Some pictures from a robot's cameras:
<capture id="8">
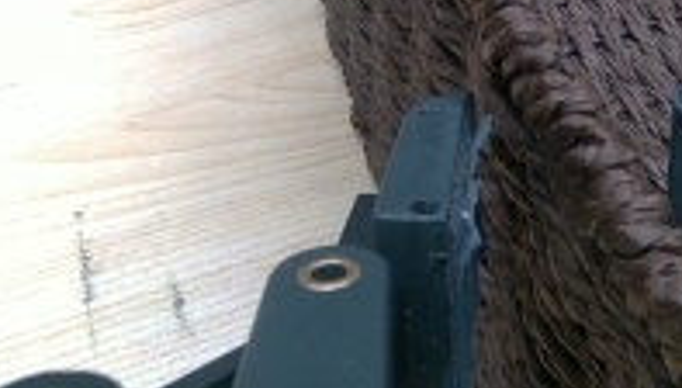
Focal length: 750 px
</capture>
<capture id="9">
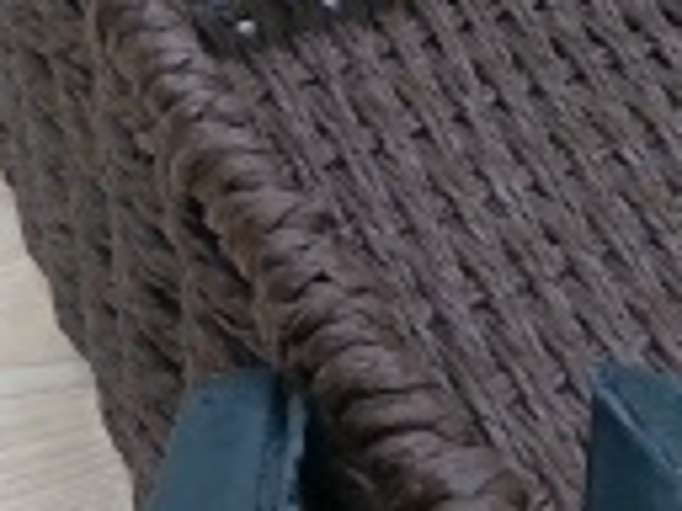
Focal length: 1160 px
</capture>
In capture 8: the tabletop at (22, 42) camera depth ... 266mm
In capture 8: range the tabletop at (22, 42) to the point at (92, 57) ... 25mm
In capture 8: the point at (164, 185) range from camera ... 231mm
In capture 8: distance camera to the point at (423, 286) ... 77mm
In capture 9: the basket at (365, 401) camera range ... 87mm
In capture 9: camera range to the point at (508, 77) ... 282mm
